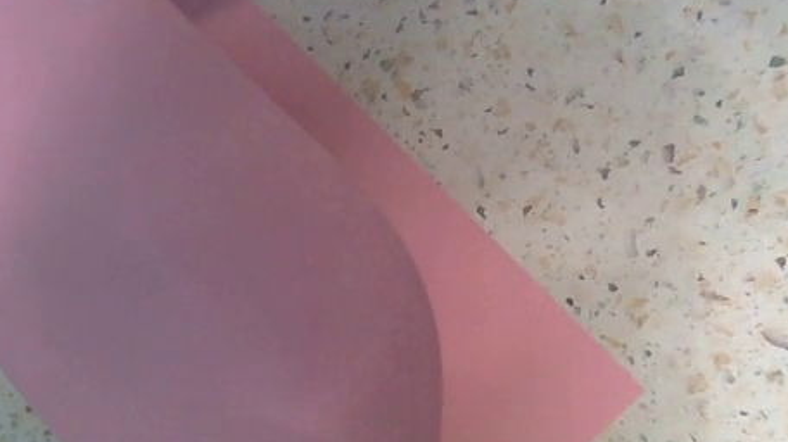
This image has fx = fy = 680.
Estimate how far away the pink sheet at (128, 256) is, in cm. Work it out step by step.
Real span ≈ 9.9 cm
Edge pixels: (10, 375), (315, 68)
Apparent span = √((315 − 10)² + (375 − 68)²) = 433 px
Depth = focal length × real span ÷ apparent span = 680 × 9.9 ÷ 433 = 15.5 cm
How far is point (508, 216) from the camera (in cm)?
13.4
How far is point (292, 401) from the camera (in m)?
0.14
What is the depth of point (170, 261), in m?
0.14
